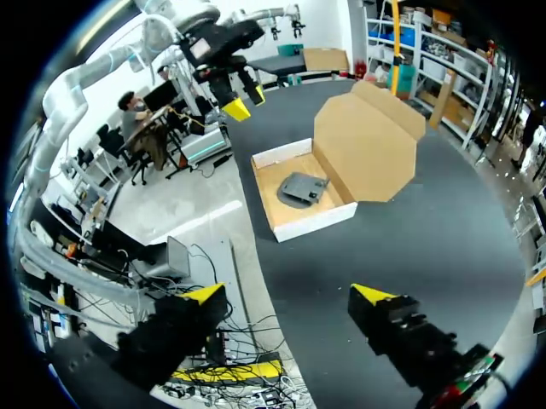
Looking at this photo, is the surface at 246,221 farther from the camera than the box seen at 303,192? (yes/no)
Yes.

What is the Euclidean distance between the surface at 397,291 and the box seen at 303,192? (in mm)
Around 243 mm.

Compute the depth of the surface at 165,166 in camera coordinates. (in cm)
Its depth is about 192.0 cm.

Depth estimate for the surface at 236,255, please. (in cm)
113.7 cm.

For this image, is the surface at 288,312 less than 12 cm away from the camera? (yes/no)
No.

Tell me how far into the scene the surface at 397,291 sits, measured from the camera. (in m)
Roughly 0.230 m from the viewpoint.

